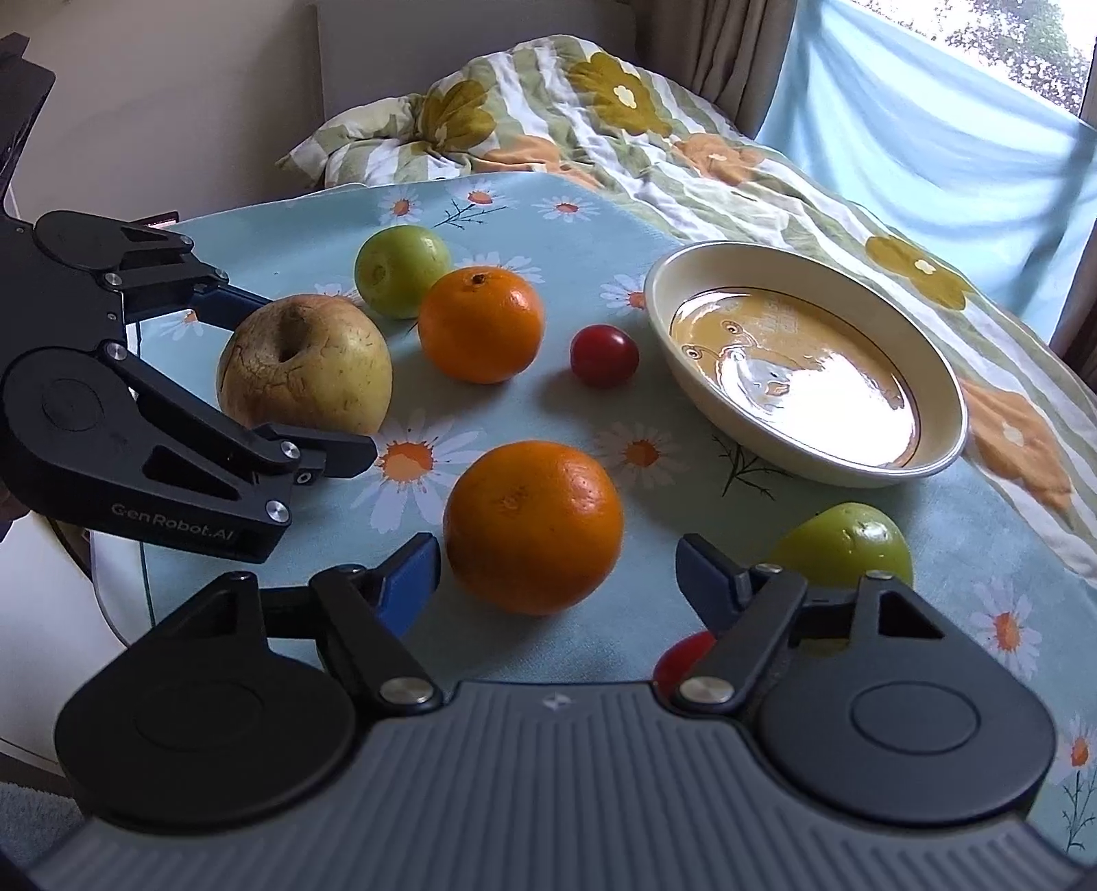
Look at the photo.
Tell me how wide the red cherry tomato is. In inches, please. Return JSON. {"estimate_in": 1.3}
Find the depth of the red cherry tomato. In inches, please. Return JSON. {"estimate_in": 9.4}
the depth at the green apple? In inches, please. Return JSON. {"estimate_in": 9.8}
